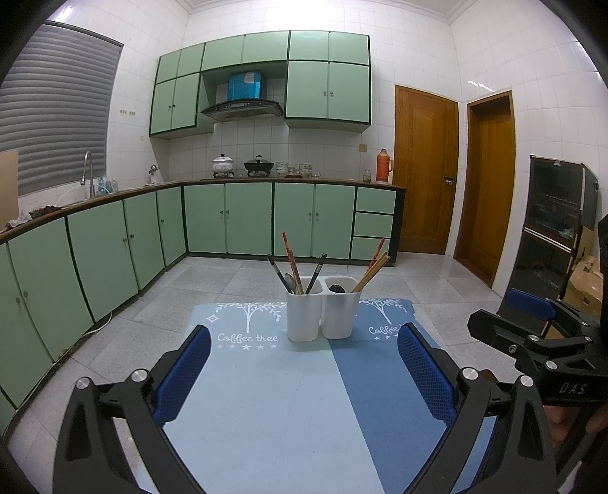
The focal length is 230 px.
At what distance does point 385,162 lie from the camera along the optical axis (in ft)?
6.524

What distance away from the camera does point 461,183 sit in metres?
2.284

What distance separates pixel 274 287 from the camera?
176.9cm

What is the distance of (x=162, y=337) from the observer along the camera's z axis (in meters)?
1.108

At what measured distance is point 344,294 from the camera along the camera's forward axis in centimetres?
43.8

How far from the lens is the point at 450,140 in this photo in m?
2.170

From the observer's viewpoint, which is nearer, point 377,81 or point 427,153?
point 377,81

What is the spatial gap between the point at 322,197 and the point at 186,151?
1.814m

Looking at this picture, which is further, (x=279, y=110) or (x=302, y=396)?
(x=279, y=110)

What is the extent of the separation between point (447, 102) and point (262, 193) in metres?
2.548

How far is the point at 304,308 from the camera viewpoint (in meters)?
0.440

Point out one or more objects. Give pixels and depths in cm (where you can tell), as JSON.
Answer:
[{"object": "two-tone blue mat", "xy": [274, 399], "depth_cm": 33.2}, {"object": "white two-compartment utensil holder", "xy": [321, 312], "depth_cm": 46.2}, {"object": "dark cabinet", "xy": [551, 224]}]

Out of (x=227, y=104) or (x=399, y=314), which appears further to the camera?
(x=227, y=104)

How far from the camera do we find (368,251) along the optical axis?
216.0 cm

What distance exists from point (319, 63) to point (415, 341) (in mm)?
2402

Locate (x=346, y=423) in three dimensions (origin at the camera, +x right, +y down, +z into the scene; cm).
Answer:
(6.7, 25.4, 28.9)

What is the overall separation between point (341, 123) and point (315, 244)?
119.4 centimetres

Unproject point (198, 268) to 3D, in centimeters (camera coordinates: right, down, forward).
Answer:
(-97.9, 9.4, 202.1)
